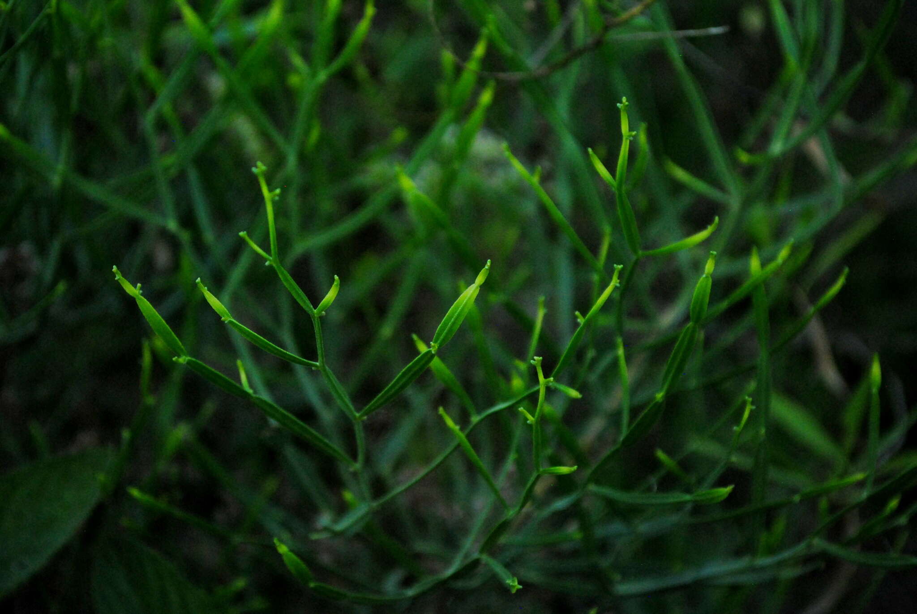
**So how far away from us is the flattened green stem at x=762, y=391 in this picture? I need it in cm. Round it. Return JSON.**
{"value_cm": 39}

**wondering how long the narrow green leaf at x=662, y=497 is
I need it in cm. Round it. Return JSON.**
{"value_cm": 5}

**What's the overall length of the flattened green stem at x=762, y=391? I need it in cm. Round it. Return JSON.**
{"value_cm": 10}

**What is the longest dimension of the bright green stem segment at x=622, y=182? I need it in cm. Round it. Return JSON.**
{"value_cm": 5}

